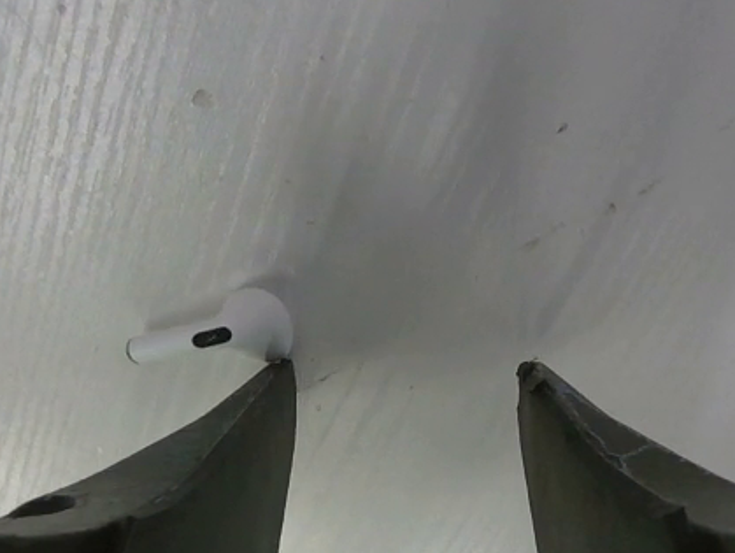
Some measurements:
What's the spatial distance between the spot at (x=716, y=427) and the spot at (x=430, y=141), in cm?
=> 10.4 cm
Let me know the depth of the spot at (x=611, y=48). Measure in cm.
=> 13.0 cm
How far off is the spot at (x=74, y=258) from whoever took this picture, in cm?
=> 13.9 cm
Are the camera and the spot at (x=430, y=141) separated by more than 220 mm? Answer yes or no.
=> no
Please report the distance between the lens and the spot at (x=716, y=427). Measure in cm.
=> 16.5 cm
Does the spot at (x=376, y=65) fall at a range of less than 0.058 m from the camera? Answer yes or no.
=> no
